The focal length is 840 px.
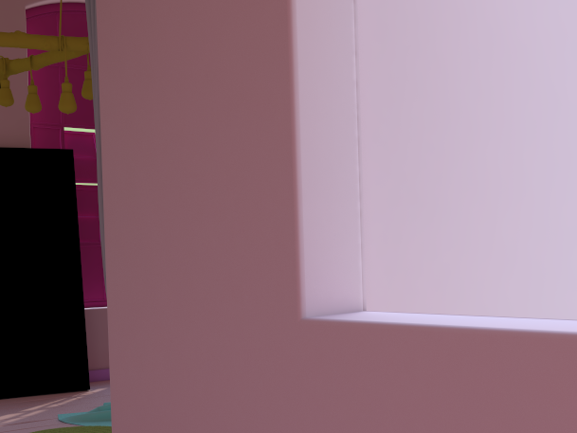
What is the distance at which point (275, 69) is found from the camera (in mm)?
2510

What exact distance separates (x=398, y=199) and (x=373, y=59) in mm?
453

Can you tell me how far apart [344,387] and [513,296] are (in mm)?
1060

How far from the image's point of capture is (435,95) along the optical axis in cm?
286

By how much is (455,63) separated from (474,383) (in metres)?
1.42

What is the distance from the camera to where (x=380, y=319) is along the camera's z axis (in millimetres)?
2199

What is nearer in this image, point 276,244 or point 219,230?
point 276,244

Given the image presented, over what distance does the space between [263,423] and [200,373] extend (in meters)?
0.41

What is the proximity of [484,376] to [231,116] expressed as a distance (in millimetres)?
1280

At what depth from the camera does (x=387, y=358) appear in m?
2.08

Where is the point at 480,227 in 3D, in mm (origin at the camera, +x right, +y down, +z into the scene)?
(682, 39, 2949)

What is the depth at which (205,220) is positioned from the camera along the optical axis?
2859mm

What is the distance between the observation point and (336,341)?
2254mm

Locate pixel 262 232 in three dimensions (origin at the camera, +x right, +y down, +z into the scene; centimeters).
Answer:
(-8, 5, 256)

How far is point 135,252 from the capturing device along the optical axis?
10.9ft

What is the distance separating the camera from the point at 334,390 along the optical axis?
226cm

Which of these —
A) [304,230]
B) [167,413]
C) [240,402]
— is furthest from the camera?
[167,413]

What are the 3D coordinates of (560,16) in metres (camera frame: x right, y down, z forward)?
(1.06, -0.77, 3.27)

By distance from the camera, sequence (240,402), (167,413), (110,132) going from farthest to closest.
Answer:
(110,132) → (167,413) → (240,402)

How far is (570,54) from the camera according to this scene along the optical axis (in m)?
3.29

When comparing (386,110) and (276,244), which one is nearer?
(276,244)

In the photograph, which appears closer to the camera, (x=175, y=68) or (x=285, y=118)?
(x=285, y=118)

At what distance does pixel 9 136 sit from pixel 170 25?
5267 mm
